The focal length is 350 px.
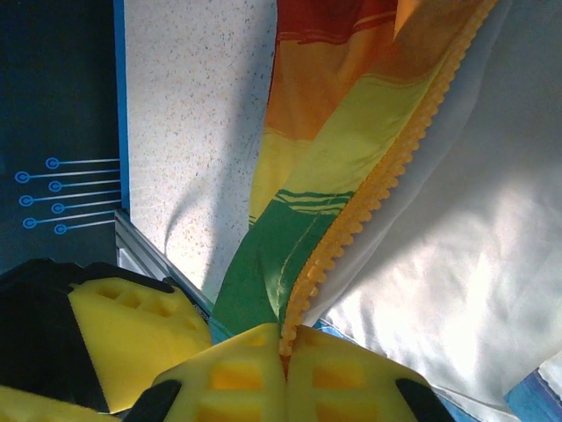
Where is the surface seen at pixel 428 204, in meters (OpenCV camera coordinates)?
(0.077, -0.005, 0.181)

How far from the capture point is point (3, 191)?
1.573ft

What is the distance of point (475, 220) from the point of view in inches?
6.49

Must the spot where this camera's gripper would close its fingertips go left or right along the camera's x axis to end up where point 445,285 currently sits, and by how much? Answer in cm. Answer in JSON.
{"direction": "right", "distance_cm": 8.5}

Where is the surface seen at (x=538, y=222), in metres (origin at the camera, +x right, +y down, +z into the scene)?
(0.110, 0.004, 0.146)

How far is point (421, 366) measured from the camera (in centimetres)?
19.8

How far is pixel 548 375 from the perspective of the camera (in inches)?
5.88

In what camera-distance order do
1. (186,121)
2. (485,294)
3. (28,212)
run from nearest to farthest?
1. (485,294)
2. (186,121)
3. (28,212)

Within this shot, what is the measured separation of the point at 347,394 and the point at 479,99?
150mm

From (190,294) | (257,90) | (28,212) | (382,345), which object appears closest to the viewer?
(382,345)

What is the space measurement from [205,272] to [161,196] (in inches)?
5.00

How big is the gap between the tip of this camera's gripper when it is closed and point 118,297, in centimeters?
8.1

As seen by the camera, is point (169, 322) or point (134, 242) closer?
point (169, 322)

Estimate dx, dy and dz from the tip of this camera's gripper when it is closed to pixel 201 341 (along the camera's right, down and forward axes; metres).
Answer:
(-0.032, 0.013, 0.036)

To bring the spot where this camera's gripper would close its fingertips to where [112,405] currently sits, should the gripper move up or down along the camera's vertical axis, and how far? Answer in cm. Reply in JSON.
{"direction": "down", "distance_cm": 4.6}

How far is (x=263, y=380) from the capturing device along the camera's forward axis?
0.213 feet

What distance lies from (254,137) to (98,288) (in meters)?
0.179

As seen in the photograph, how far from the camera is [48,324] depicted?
0.136 meters

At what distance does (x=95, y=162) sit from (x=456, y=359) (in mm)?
563

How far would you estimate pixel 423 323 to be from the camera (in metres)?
0.194

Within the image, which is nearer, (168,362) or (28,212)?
(168,362)

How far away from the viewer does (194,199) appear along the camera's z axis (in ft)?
1.231

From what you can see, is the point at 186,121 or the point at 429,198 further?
the point at 186,121

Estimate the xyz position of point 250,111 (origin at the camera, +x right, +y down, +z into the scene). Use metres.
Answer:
(-0.026, -0.084, 0.281)

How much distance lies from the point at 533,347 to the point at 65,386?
206mm

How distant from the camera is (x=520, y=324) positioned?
0.514 ft

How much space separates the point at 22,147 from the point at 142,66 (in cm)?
21.9
